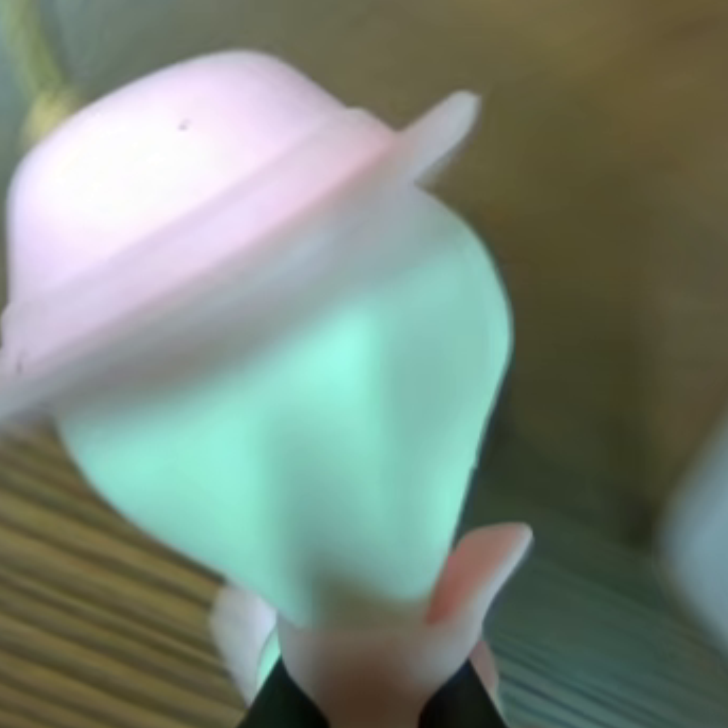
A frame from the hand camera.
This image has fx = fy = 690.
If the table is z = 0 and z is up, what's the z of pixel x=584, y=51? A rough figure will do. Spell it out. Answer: Zero centimetres
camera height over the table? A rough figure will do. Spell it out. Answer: Fourteen centimetres
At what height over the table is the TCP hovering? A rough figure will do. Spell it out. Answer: Six centimetres
